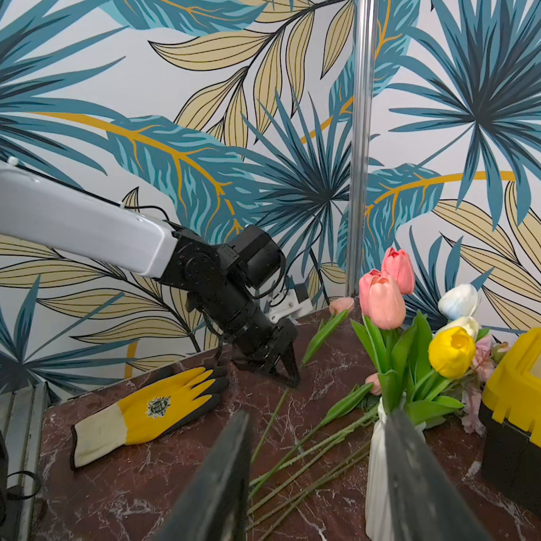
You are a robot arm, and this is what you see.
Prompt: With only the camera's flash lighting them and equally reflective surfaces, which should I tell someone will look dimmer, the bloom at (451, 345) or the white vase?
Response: the white vase

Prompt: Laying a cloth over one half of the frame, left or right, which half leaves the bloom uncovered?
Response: left

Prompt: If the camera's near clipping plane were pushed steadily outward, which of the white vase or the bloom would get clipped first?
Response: the bloom

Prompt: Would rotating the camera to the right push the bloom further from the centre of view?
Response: no

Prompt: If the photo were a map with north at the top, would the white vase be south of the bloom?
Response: yes

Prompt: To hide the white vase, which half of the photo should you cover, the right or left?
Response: right

